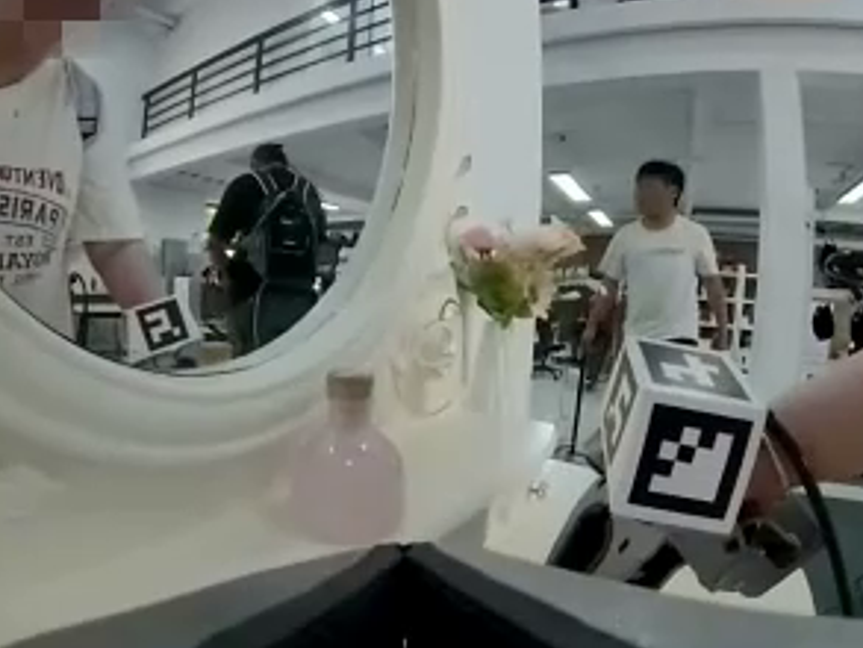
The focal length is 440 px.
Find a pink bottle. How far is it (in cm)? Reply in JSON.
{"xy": [346, 472], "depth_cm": 28.2}
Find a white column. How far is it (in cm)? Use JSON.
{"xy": [784, 284], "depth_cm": 191.0}
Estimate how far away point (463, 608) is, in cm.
8.1
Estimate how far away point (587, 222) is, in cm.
449.8
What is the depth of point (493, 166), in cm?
60.6
